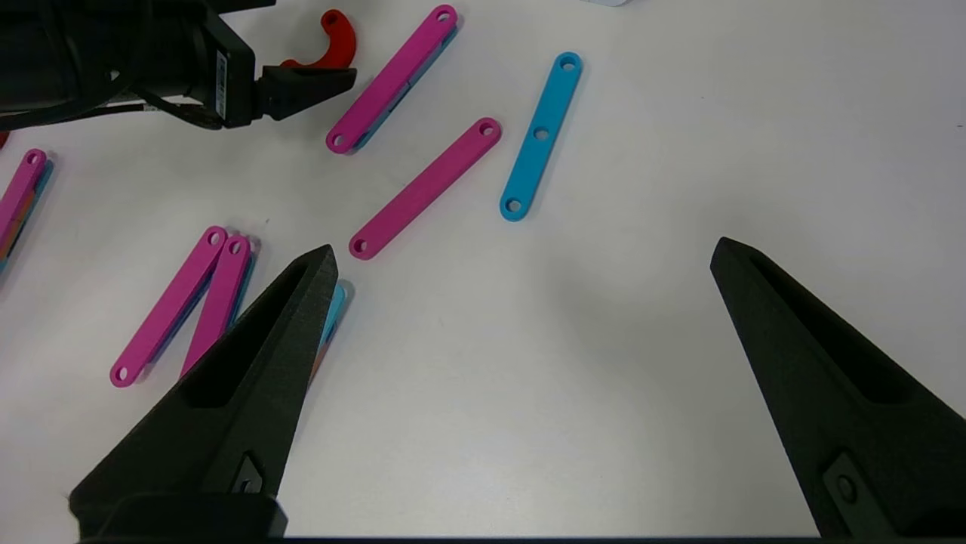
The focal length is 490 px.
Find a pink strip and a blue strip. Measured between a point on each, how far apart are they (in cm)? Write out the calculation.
Pink strip: at (468, 149), depth ≈ 32.0 cm
Blue strip: at (568, 65), depth ≈ 32.4 cm
Difference in the image plane ≈ 8.8 cm
Depth difference = 32.4 − 32.0 = 0.4 cm
Straight-line distance = √(difference in the image plane² + depth difference²) = √(8.8² + 0.4²) = 8.8 cm
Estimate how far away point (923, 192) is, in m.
0.27
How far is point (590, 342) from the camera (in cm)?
28.4
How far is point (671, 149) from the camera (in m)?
0.30
